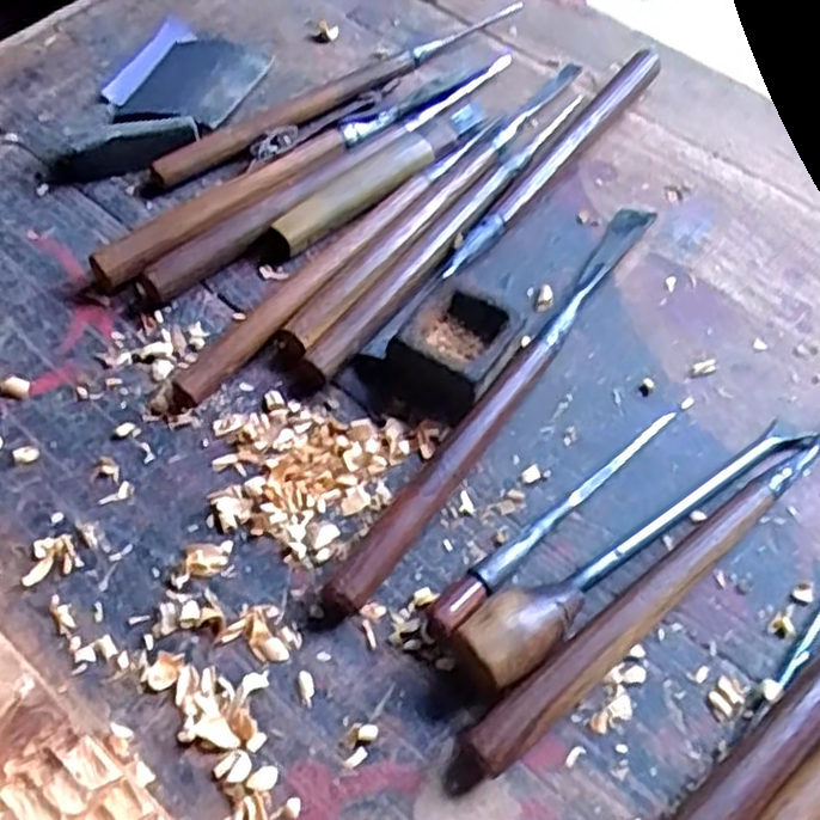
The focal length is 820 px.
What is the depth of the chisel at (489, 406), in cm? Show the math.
Opposite edges: (646, 210), (327, 618)
Real size ≈ 23.4 cm
Size in the image = √((646 − 327)² + (618 − 210)²) = 518 px
Depth = focal length × real size ÷ size in the image = 820 × 23.4 ÷ 518 = 37.0 cm
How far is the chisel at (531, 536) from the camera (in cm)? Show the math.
Opposite edges: (434, 634), (665, 414)
Real size ≈ 13.3 cm
Size in the image = √((665 − 434)² + (634 − 414)²) = 319 px
Depth = focal length × real size ÷ size in the image = 820 × 13.3 ÷ 319 = 34.2 cm
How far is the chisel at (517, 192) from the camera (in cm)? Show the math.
Opposite edges: (656, 53), (363, 356)
Real size ≈ 22.7 cm
Size in the image = √((656 − 363)² + (356 − 53)²) = 421 px
Depth = focal length × real size ÷ size in the image = 820 × 22.7 ÷ 421 = 44.2 cm
